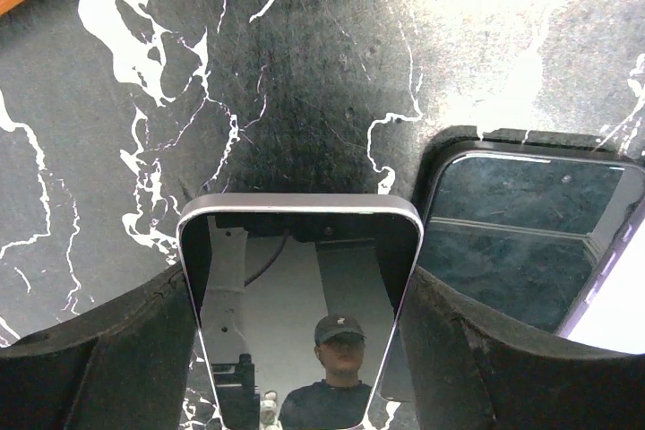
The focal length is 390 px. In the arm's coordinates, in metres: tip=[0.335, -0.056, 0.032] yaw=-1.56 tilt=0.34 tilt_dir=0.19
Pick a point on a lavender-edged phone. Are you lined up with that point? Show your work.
Lavender-edged phone: at (300, 296)
Going straight down, the gripper lands at: (299, 264)
Offset right in the image ≈ 0.002 m
Offset up in the image ≈ 0.002 m
Image right, in the arm's axes = (cos(yaw), sin(yaw)) = (cos(-1.56), sin(-1.56)) = (0.011, -1.000)
Image up, in the arm's axes = (-sin(yaw), cos(yaw)) = (1.000, 0.011)
Move = offset right × image right + offset up × image up = 0.002 × (0.011, -1.000) + 0.002 × (1.000, 0.011) = (0.002, -0.002) m
New position = tip + move = (0.335, -0.056) + (0.002, -0.002) = (0.337, -0.058) m
Length of the move = √(0.002² + (-0.002)²) = 0.003 m
Lined up (within 0.02 m)? 0.003 < 0.02, so yes
